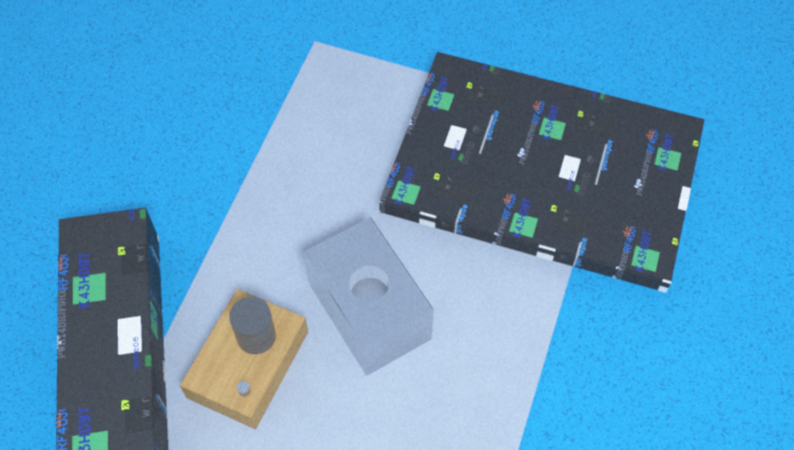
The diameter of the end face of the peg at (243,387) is 0.7 cm.
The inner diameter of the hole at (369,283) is 2.3 cm.
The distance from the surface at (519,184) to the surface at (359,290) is 13.3 cm.
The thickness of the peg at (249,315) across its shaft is 2.3 cm.
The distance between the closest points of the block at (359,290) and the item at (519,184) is 2.8 cm.
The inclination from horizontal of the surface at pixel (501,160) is 0 deg.
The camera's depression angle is 60 deg.
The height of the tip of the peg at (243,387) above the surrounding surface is 0.6 cm.
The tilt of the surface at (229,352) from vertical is 90 deg.
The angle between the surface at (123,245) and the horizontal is 0 deg.
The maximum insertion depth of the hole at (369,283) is 1.6 cm.
